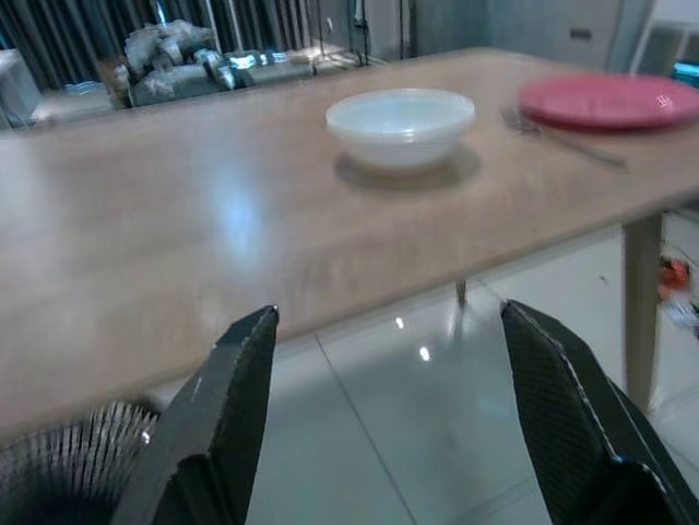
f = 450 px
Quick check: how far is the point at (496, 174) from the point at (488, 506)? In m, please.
The distance of the point at (496, 174) from the point at (488, 506) is about 0.653m.

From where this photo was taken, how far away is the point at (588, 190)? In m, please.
In camera coordinates, the point at (588, 190) has a depth of 0.410m.

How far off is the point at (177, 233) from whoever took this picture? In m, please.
The point at (177, 233) lies at roughly 0.411m from the camera.

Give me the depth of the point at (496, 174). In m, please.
In camera coordinates, the point at (496, 174) has a depth of 0.453m.

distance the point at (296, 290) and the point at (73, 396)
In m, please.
The direct distance between the point at (296, 290) and the point at (73, 396) works out to 0.153m.

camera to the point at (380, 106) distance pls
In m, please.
In this image, the depth of the point at (380, 106) is roughly 0.540m.

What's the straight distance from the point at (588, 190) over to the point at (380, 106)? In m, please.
Taking depth into account, the point at (588, 190) and the point at (380, 106) are 0.255m apart.

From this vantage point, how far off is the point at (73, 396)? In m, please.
From the lens, the point at (73, 396) is about 0.265m away.

